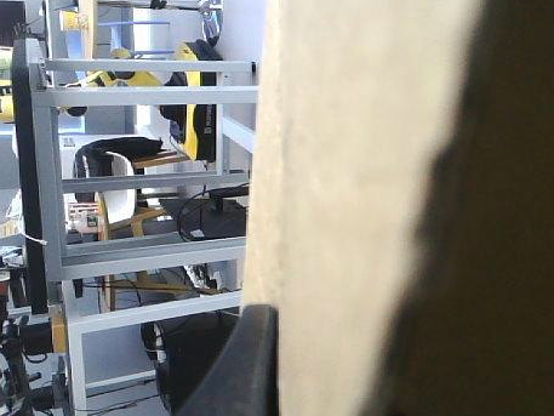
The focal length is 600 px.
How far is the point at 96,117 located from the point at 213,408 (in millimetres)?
5593

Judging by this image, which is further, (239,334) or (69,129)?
(69,129)

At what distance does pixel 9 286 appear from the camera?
207.0 centimetres

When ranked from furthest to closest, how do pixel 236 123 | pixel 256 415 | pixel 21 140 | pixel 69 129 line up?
pixel 69 129 > pixel 236 123 > pixel 21 140 > pixel 256 415

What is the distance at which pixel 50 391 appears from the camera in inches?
91.35

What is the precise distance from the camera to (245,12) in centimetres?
313.4

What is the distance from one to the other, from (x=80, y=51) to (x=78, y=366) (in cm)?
205.1

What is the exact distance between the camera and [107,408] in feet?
9.661

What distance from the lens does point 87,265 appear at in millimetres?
2086

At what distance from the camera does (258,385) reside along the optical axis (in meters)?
0.087

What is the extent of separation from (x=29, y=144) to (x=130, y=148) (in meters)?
3.081

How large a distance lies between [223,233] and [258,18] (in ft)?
3.727

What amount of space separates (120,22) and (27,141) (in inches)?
122.05

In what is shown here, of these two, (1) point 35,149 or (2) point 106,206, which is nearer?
(1) point 35,149

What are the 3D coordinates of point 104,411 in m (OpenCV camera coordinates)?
(-0.827, 0.980, 2.934)

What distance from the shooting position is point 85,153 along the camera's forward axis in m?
4.970

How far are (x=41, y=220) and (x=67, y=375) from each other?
26.26 inches

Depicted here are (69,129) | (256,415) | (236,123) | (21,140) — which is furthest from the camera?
(69,129)

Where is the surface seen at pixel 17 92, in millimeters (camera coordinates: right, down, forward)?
(-772, -344, 1789)

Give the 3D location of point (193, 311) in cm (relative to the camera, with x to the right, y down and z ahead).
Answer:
(-31.6, 39.0, 227.9)

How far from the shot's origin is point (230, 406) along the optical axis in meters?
0.081

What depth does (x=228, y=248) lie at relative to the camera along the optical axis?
2336 mm

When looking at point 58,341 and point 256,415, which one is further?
point 58,341
